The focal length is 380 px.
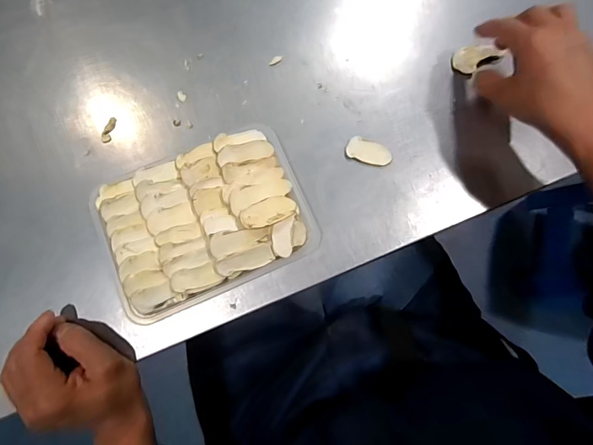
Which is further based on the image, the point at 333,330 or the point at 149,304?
the point at 333,330

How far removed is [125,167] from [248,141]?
0.181m

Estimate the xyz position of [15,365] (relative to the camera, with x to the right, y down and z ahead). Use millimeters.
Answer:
(-216, 108, 292)

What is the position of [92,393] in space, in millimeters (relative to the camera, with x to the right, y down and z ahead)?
(-163, 136, 307)

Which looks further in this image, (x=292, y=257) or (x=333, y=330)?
(x=333, y=330)

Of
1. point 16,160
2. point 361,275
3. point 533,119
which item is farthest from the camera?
point 361,275

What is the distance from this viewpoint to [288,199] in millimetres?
342

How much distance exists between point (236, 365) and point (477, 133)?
16.05 inches

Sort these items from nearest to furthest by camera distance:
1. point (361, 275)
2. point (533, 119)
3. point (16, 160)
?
1. point (533, 119)
2. point (16, 160)
3. point (361, 275)

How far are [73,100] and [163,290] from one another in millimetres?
247

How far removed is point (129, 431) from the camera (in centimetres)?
33.8

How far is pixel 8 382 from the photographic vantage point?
298 millimetres

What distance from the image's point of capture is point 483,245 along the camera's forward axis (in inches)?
44.30

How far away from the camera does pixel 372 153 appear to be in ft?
1.224

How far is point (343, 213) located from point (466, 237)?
88.0cm

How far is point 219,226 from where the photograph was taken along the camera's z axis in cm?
33.2

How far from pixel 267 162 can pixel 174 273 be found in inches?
5.06

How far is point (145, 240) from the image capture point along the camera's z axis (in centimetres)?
33.5

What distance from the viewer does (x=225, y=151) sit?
34.2 centimetres

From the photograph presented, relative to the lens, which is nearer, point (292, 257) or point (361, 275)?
point (292, 257)

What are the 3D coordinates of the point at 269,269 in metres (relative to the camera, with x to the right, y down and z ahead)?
(-0.026, 0.042, 0.350)

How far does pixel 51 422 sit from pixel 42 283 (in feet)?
0.441

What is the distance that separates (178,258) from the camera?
329 mm
